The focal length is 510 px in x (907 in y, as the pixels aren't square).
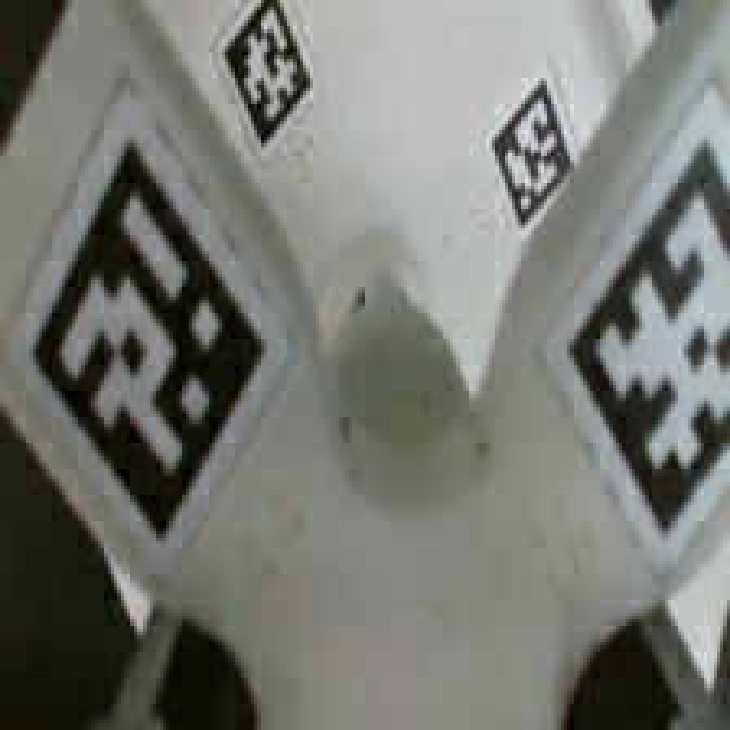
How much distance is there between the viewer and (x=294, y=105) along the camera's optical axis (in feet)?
0.543

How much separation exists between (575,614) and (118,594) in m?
0.178

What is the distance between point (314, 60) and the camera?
163 millimetres

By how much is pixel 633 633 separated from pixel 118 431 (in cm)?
6.7

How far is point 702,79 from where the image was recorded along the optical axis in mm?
55

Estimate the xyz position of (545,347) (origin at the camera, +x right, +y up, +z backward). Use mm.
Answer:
(20, 1, -60)

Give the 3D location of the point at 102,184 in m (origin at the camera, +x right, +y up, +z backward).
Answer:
(-0.029, 0.011, -0.056)

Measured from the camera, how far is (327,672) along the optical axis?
0.233 feet

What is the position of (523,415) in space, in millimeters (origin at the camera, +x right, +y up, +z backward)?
(18, -4, -62)

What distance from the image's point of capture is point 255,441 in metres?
0.063

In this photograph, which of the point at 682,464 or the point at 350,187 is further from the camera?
the point at 350,187

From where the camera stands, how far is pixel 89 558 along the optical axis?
0.191 meters

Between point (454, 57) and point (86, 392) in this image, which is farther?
point (454, 57)

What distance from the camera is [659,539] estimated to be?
0.065 meters

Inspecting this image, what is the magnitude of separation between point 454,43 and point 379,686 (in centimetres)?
12.6

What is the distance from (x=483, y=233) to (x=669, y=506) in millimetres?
115

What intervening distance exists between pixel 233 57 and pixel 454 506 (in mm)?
128

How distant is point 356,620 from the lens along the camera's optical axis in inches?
2.72

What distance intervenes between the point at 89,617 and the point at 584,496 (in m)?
0.192

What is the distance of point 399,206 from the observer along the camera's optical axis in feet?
0.562
